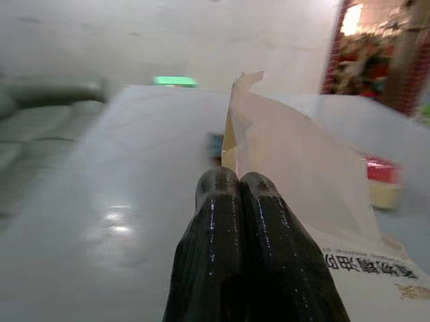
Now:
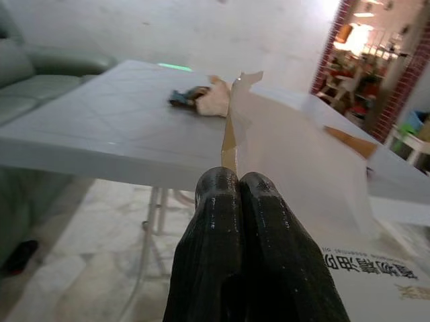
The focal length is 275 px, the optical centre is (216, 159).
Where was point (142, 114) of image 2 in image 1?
[177, 193]
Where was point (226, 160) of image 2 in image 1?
moved
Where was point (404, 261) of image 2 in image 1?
on the gripper
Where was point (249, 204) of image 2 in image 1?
on the gripper
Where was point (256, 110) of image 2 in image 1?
moved
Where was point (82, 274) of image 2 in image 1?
out of view
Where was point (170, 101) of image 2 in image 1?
[209, 154]
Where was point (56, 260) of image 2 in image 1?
out of view
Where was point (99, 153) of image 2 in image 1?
out of view
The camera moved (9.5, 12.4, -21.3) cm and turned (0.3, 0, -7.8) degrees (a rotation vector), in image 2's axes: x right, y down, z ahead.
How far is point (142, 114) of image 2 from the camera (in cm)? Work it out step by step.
Match in image 1: (177, 193)
Lens distortion: small
Without the rotation = (177, 193) rotated by (-0.3, 0, 7.8) degrees = (173, 189)
Parallax in y = 189 - 114 = 75 px
Pixels from centre = 189 - 159 = 30 px
Depth = (focal length * move down - pixels from centre * move ahead) / parallax = (275 * 12.4 - 30 * (-21.3)) / 75 = (3410 - (-639)) / 75 = 4049 / 75 = 54.0 cm
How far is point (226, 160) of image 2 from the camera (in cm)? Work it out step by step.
Match in image 1: it moved, so can't triangulate
Estimated depth ~ 12.9 cm
